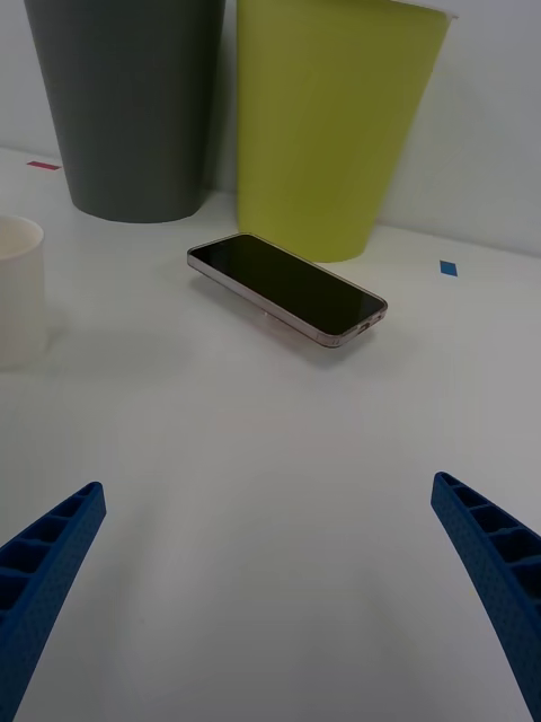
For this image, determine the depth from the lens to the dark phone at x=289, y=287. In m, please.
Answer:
0.350
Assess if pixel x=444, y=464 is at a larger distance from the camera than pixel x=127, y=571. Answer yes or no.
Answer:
Yes
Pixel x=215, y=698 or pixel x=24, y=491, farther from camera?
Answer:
pixel x=24, y=491
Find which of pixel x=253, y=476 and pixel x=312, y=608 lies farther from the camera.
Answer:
pixel x=253, y=476
